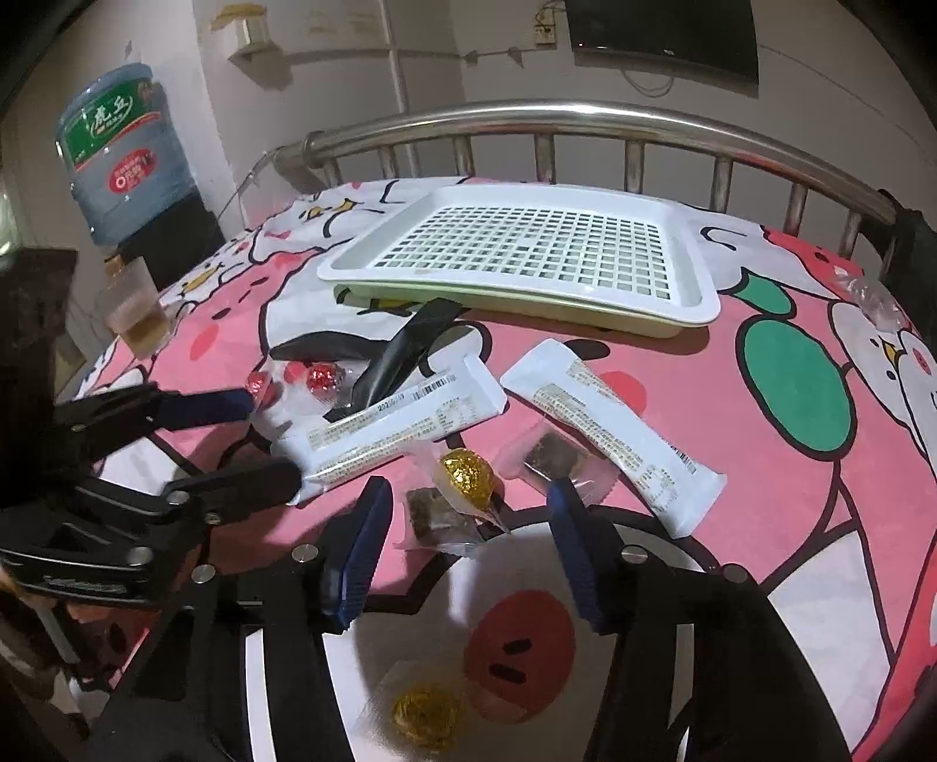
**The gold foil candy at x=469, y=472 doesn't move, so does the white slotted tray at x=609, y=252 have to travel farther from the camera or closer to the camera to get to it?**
closer

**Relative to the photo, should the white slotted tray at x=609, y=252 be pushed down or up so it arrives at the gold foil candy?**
down

